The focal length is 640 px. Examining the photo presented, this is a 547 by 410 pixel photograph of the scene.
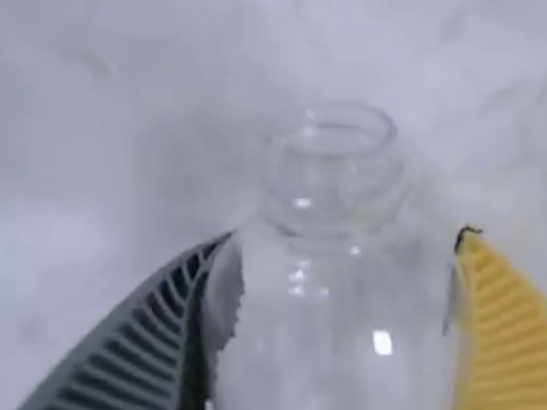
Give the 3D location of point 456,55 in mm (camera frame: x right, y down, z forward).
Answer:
(34, -28, 114)

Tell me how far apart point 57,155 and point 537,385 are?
0.10 m

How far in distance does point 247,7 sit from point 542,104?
0.06m

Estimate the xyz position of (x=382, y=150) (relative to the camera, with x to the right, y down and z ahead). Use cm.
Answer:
(2.2, -1.1, 12.6)

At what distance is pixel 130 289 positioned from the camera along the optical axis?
0.451ft

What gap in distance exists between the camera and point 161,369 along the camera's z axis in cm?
11.1

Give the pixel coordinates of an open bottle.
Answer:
(332, 307)

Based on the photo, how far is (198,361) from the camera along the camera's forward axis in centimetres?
11.9

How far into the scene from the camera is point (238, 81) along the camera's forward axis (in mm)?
118

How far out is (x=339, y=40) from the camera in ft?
0.37

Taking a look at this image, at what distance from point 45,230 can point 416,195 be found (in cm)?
7.6

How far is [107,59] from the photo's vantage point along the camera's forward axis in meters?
0.12

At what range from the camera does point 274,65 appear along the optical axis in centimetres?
11.6

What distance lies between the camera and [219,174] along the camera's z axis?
126 mm

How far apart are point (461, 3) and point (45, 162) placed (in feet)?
0.28
